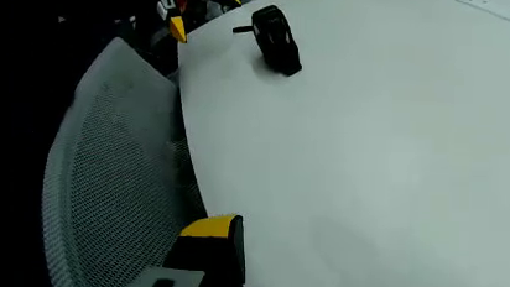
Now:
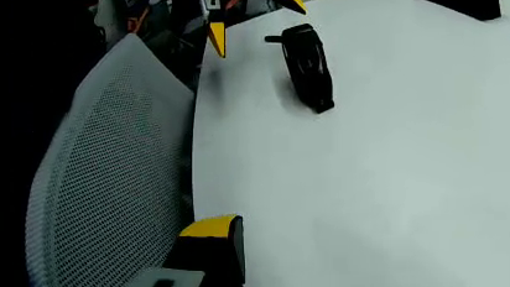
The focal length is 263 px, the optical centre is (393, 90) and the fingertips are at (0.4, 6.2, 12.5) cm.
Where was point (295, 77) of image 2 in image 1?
[265, 51]
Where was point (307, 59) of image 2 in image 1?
[276, 33]
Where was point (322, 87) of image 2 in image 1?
[290, 55]
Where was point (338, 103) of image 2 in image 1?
[305, 66]
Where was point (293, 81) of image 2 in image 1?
[264, 55]
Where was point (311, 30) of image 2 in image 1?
[276, 9]
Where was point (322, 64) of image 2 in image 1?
[288, 36]
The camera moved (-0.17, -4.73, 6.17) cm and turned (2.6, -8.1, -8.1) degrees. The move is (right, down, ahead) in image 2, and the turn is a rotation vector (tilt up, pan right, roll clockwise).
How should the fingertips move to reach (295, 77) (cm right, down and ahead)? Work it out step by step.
Match in image 1: (265, 51)
Lens distortion: too large to triangulate
Estimated depth ≈ 31.7 cm
Right of the camera ≈ -12.4 cm
Down from the camera ≈ -1.7 cm
Offset = (right, down, depth) - fingertips = (-12.4, -1.7, 31.7) - (0.4, 6.2, 12.5) = (-12.8, -7.9, 19.2) cm
Would closing now pinch that exact spot? no
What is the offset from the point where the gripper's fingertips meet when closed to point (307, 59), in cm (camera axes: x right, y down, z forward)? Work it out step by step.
Match in image 1: (276, 33)
Lens distortion: too large to triangulate
Estimated depth ≈ 30.2 cm
Right of the camera ≈ -10.3 cm
Down from the camera ≈ -3.6 cm
Offset = (right, down, depth) - fingertips = (-10.3, -3.6, 30.2) - (0.4, 6.2, 12.5) = (-10.7, -9.8, 17.7) cm
Would closing now pinch that exact spot? no
